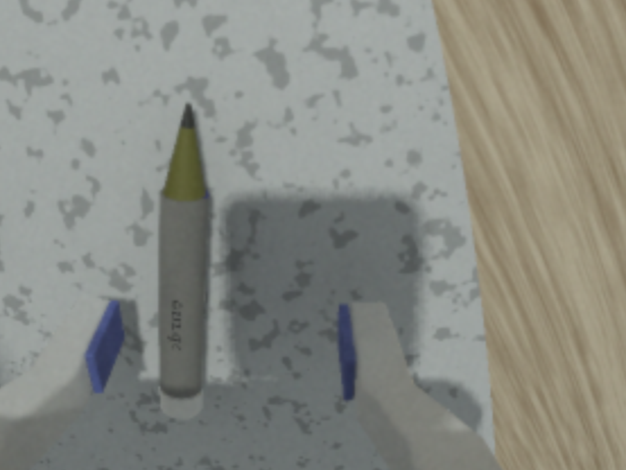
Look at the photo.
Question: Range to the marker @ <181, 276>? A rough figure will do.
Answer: roughly 14 cm

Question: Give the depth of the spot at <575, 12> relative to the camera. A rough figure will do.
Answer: roughly 13 cm

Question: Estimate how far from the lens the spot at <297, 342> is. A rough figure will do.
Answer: roughly 17 cm

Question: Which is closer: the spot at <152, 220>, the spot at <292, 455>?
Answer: the spot at <152, 220>

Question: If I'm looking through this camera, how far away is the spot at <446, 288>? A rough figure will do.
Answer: roughly 16 cm

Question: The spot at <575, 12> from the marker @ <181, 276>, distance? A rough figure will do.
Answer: roughly 12 cm

